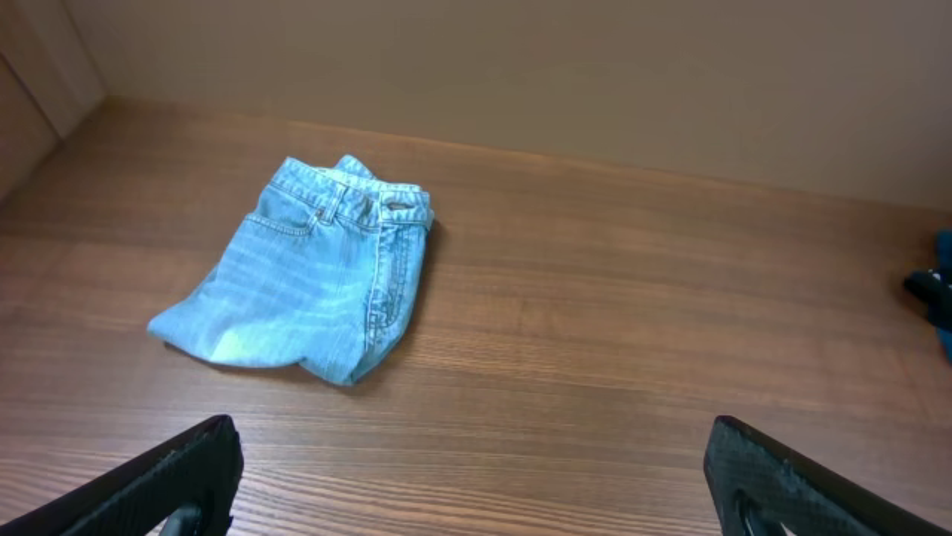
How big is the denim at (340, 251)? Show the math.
True span ≈ 25.5 cm
Opposite edges: (245, 367), (396, 185)
Span in pixels = √((396 - 245)² + (367 - 185)²) = 236 px
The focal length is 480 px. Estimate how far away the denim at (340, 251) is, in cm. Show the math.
Depth = focal length · true span / span in pixels = 480 · 25.5 / 236 = 51.9 cm
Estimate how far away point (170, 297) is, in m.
0.52
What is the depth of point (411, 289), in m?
0.53
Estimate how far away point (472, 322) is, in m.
0.55
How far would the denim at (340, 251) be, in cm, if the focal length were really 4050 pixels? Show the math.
Depth = focal length · true span / span in pixels = 4050 · 25.5 / 236 = 437.6 cm
